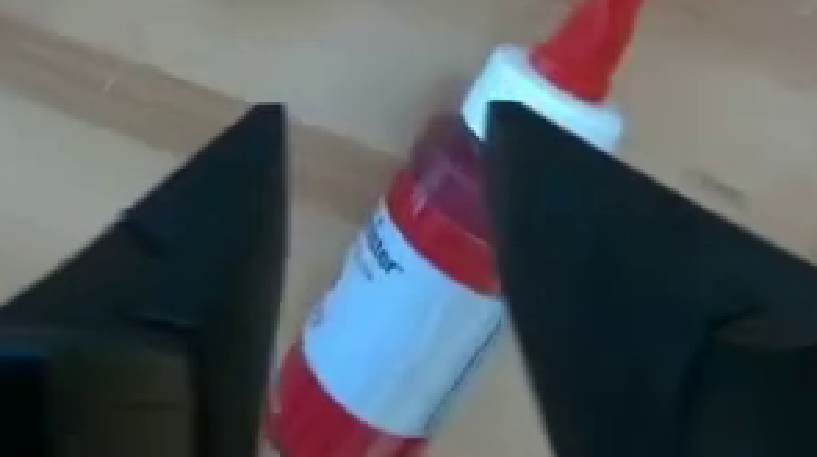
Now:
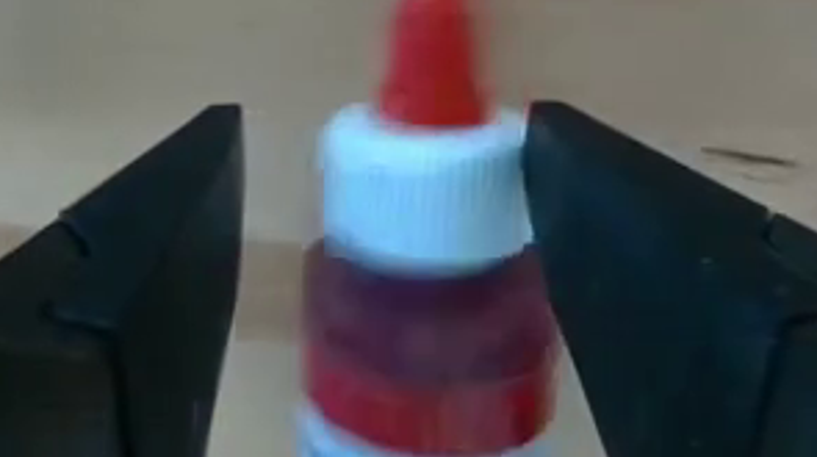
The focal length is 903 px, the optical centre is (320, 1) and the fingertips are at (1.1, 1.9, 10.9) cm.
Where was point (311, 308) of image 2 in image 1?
[417, 155]
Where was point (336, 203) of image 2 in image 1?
[471, 100]
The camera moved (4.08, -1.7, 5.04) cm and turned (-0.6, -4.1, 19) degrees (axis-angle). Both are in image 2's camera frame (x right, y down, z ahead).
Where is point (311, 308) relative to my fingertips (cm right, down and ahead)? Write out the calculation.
Match in image 1: (417, 155)
Lens distortion: small
Corrected for the turn = (417, 155) rotated by (0.6, 4.1, -19) degrees = (526, 96)
Disparity in x = 526 - 311 = 215 px
Pixels from centre = 526 - 320 = 206 px
Depth = (focal length * move right - pixels from centre * move ahead) / disparity = (903 * 4.08 - 206 * 5.04) / 215 = (3684.24 - 1038.24) / 215 = 2646 / 215 = 12.3 cm
Right of the camera = (x - centre x) * depth / focal length = (311 - 320) * 12.3 / 903 = -0.1 cm
Down from the camera = (y - centre y) * depth / focal length = (308 - 1) * 12.3 / 903 = 4.2 cm
Offset = (right, down, depth) - fingertips = (-0.1, 4.2, 12.3) - (1.1, 1.9, 10.9) = (-1.2, 2.3, 1.4) cm
Between the fingers? no
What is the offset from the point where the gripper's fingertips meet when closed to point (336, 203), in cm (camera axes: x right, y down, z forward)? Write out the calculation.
Match in image 1: (471, 100)
Lens distortion: small
Corrected for the turn = (471, 100) rotated by (0.6, 4.1, -19) degrees = (560, 26)
Disparity in x = 560 - 336 = 224 px
Pixels from centre = 560 - 320 = 240 px
Depth = (focal length * move right - pixels from centre * move ahead) / disparity = (903 * 4.08 - 240 * 5.04) / 224 = (3684.24 - 1209.6) / 224 = 2474.64 / 224 = 11.0 cm
Right of the camera = (x - centre x) * depth / focal length = (336 - 320) * 11.0 / 903 = 0.2 cm
Down from the camera = (y - centre y) * depth / focal length = (203 - 1) * 11.0 / 903 = 2.5 cm
Offset = (right, down, depth) - fingertips = (0.2, 2.5, 11.0) - (1.1, 1.9, 10.9) = (-0.9, 0.6, 0.1) cm
Between the fingers? yes
